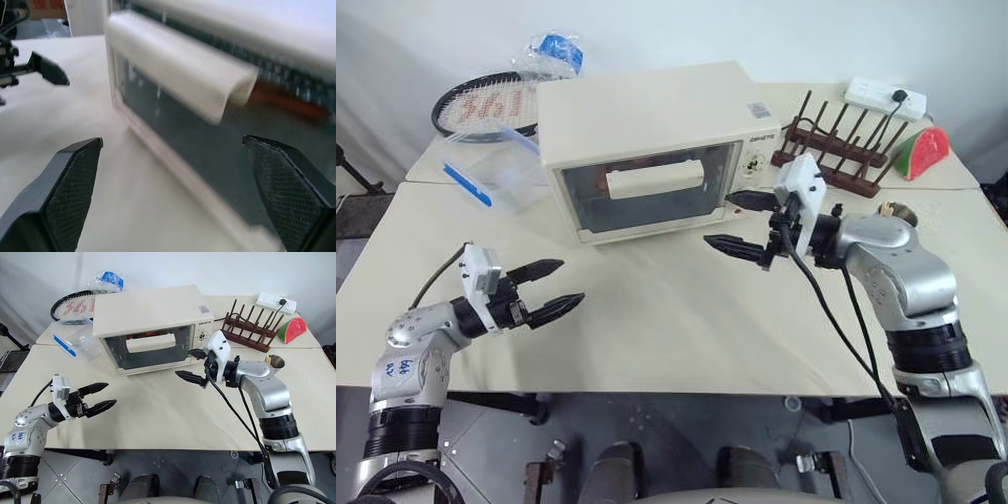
Q1. how far away is the surface at <52, 69> from the camera in this shot
A1. 254 millimetres or so.

Q2. Taking the surface at <199, 55> as the reference, how far behind it is the surface at <135, 160> in depth?
A2. About 160 millimetres.

Q3. The surface at <198, 59> and the surface at <222, 237>: which of them is farther from the lens?
A3. The surface at <222, 237>.

Q4. From the camera, how far is the surface at <320, 173>?
A4. 64 millimetres from the camera.

Q5. Not the pixel distance, the real one: how far is the surface at <198, 59> from the surface at <135, 160>?
A5. Estimated: 191 millimetres.

Q6. The surface at <85, 170>: more than 54 millimetres from the lens or not? Write 1 for yes and 0 for no.
A6. 1

Q7. Compute the norm of the vector from the surface at <52, 69> to the surface at <85, 170>.
A7. They're about 222 millimetres apart.

Q8. How far does the surface at <320, 173> sit from the surface at <199, 55>?
A8. 79 millimetres

